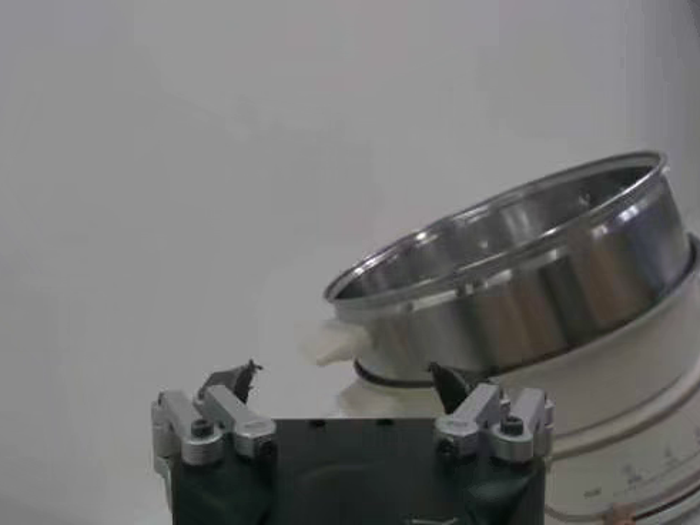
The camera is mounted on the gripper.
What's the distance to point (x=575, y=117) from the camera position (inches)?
34 inches.
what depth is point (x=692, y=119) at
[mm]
930 millimeters.
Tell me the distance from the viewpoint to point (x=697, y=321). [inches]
13 inches.
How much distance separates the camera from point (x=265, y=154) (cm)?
69 centimeters.
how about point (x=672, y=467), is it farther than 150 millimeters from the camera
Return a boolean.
True
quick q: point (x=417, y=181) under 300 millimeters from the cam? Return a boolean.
False
